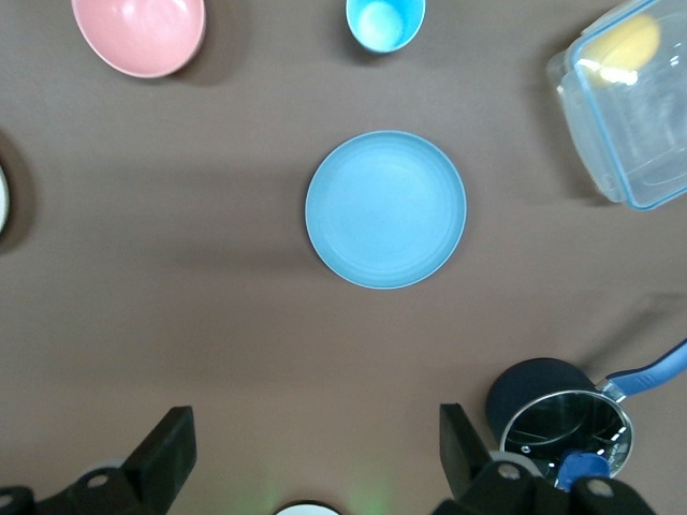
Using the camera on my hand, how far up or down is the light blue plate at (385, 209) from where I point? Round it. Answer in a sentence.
Seen from the wrist camera, the light blue plate at (385, 209) sits off the gripper axis vertically, at 8 centimeters up.

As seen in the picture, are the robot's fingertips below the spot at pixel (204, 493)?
No.

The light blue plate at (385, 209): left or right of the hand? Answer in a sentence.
Compared with the jaws, the light blue plate at (385, 209) is off to the right.

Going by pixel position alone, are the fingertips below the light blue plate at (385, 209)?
Yes.

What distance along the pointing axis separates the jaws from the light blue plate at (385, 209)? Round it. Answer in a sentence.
Ignoring sideways offset, the light blue plate at (385, 209) is ahead of the fingertips along the gripper's pointing direction by 38 centimeters.

